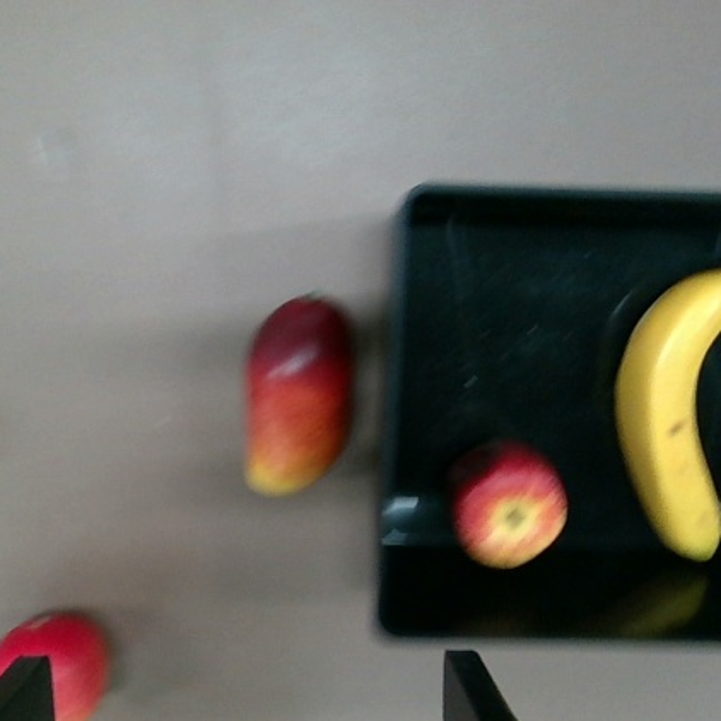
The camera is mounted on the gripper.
Euclidean distance to the banana @ [670, 342] from fingertips - 33.1 cm
